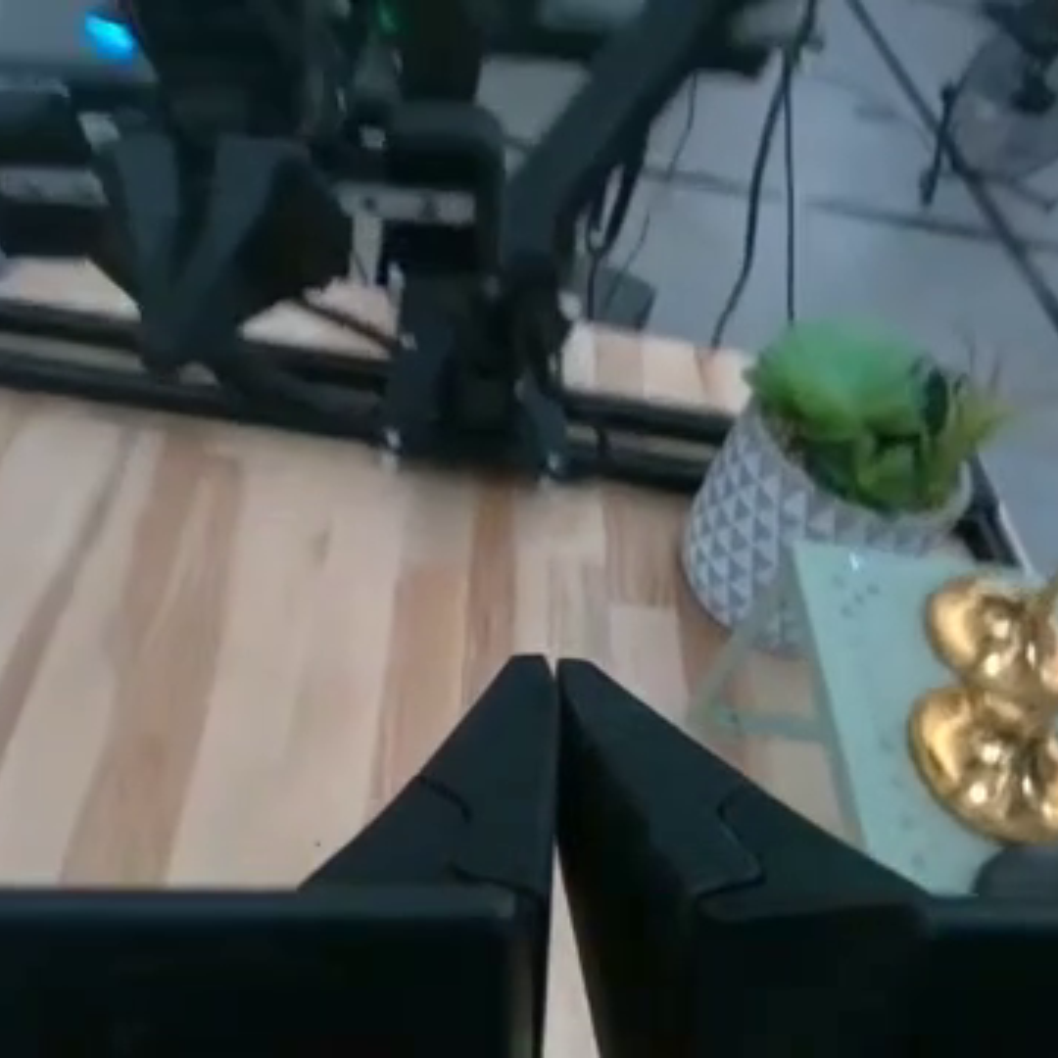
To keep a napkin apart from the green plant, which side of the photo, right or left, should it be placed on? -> left
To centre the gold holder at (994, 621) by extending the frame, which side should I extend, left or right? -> right
